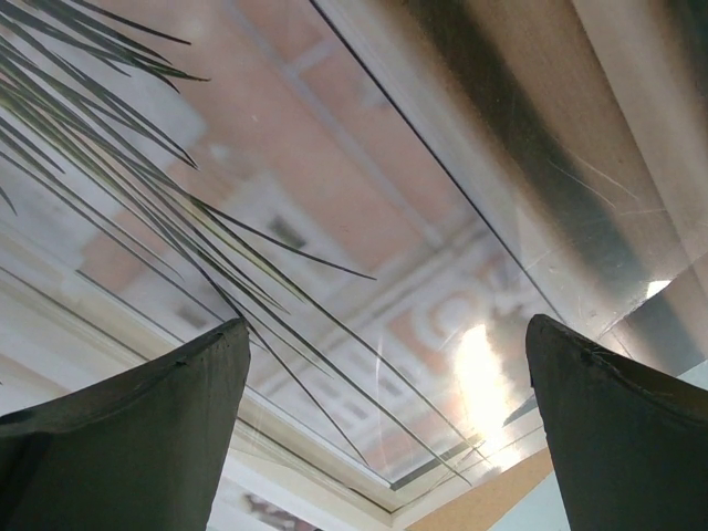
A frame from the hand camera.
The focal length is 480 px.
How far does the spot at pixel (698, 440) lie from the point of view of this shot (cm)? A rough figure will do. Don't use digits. Six centimetres
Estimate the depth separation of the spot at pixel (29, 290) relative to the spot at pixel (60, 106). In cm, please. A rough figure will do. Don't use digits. Three centimetres
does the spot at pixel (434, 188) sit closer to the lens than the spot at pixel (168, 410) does No
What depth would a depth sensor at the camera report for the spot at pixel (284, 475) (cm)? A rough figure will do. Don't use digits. Nineteen centimetres
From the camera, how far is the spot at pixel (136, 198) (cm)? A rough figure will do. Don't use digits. Thirteen centimetres
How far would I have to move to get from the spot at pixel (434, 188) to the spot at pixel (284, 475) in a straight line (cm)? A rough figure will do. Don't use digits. Thirteen centimetres
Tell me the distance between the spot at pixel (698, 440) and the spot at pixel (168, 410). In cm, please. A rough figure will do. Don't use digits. Nine centimetres
